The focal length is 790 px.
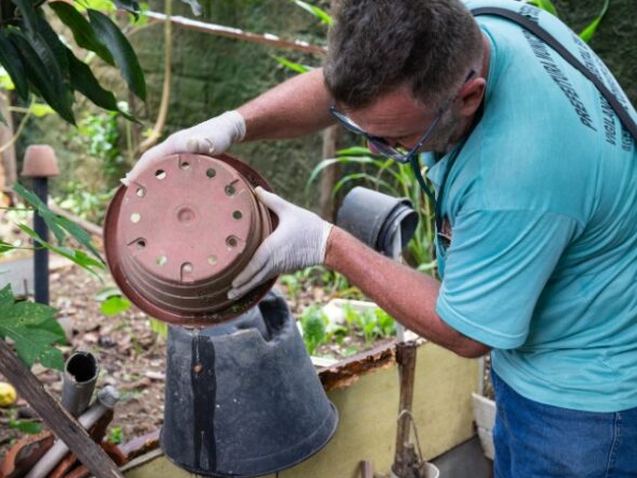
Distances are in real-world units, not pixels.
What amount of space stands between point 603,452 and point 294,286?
258 centimetres

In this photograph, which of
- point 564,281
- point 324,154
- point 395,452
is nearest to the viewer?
point 564,281

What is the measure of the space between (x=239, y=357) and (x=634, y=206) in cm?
85

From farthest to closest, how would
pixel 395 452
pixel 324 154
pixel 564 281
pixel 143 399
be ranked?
pixel 324 154 > pixel 143 399 > pixel 395 452 > pixel 564 281

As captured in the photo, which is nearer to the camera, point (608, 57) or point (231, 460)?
point (231, 460)

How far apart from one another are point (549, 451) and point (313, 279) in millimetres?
2608

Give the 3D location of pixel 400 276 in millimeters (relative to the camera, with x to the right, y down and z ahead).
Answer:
(158, 73, 1520)

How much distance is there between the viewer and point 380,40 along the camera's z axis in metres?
1.28

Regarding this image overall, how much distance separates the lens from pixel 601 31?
10.6 ft

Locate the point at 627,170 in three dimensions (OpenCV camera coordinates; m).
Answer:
(0.58, -0.13, 1.47)

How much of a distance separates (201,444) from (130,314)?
2.29m

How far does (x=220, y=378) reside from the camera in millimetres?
1666

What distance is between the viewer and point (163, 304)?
154 cm

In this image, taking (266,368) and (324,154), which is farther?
(324,154)

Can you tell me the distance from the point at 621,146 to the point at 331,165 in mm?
2650

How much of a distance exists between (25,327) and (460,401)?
154cm

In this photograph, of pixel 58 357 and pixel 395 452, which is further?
pixel 395 452

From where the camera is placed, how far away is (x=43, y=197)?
3015mm

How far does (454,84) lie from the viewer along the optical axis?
4.41 ft

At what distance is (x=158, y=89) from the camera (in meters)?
5.07

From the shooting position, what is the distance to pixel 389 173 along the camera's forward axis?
164 inches

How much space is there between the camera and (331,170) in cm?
407

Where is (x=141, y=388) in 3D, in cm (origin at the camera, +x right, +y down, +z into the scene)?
(-70, 59, 316)
